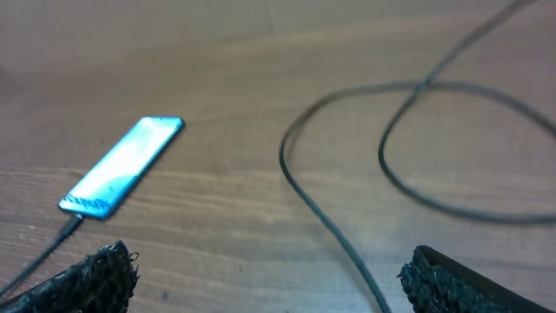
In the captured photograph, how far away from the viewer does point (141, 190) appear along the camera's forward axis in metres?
0.299

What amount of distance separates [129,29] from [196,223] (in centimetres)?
58.0

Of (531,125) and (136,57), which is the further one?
(136,57)

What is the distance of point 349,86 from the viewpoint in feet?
1.189

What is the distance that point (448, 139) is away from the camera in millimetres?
262

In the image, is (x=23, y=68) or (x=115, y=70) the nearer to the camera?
(x=115, y=70)

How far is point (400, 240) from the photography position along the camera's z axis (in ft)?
0.663

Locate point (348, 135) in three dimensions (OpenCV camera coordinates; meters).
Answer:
(0.077, -0.021, 0.296)

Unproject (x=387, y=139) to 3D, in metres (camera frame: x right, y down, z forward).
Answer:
(0.111, -0.016, 0.278)

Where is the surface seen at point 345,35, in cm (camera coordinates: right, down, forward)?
(11.9, -20.5, 47.9)

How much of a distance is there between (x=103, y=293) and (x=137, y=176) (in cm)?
25.2

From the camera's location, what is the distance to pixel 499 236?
18.9 cm

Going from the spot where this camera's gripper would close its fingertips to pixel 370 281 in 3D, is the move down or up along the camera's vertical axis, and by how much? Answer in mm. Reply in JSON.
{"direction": "down", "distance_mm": 48}

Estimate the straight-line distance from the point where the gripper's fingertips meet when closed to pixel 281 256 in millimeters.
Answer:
125

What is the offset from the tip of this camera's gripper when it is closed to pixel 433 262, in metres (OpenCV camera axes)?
(0.047, -0.003, -0.012)

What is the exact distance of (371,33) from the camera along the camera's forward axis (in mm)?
464

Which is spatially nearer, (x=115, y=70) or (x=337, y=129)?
(x=337, y=129)

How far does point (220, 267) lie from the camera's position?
217 millimetres

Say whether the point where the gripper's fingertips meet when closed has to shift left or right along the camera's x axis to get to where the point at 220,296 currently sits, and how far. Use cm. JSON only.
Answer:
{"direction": "left", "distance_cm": 3.9}

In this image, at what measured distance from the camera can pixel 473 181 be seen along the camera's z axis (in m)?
0.225

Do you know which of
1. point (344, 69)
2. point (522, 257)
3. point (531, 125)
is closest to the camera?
point (522, 257)

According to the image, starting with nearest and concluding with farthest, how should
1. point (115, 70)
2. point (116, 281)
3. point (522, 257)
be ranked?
point (116, 281)
point (522, 257)
point (115, 70)

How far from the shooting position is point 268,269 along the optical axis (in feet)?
0.682

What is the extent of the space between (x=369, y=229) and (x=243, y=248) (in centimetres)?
9.9

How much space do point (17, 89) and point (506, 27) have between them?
3.134 ft

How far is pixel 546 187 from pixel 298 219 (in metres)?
0.187

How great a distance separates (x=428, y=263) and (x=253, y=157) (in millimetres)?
229
